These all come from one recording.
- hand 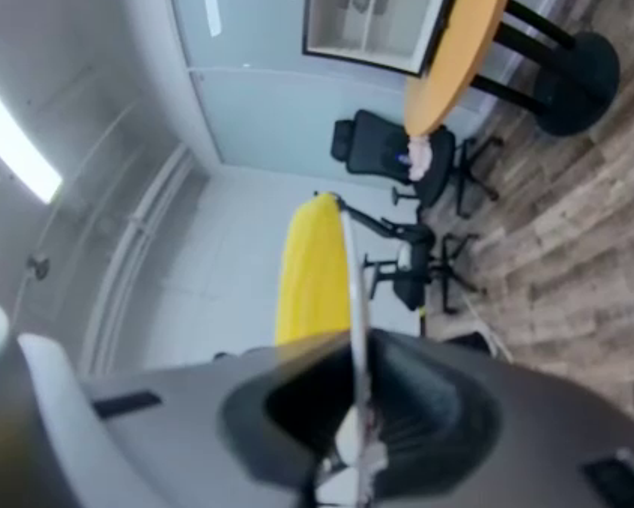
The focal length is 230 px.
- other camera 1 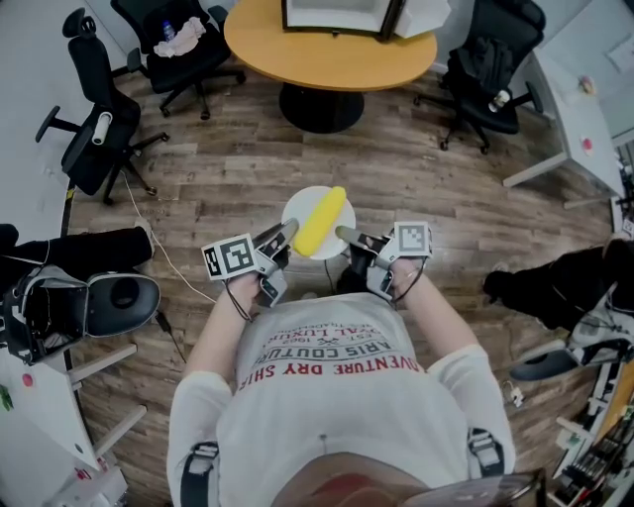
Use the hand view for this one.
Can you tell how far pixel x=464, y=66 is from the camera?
Around 348 millimeters
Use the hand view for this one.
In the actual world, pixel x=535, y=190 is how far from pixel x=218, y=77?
Around 2279 millimeters
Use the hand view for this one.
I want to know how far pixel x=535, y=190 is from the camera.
Around 769 millimeters
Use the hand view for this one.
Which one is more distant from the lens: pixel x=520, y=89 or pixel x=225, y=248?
Pixel x=225, y=248
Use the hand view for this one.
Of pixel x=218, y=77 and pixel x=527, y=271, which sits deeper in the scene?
Pixel x=218, y=77
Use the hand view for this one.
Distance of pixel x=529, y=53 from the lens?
Around 341 millimeters
